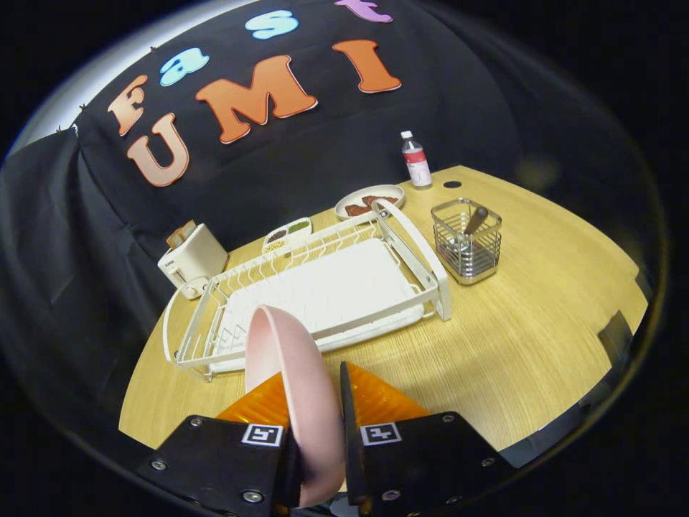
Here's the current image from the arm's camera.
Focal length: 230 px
The white toaster at pixel 191,260 or the white dish rack at pixel 314,294: which one is nearer the camera?
white dish rack
The spot at 326,279 or the small divided dish at pixel 288,233: which one is nearer the camera?
spot at 326,279
The pink plate at pixel 285,359 or the bottle at pixel 417,159: which one is nearer the camera?
pink plate
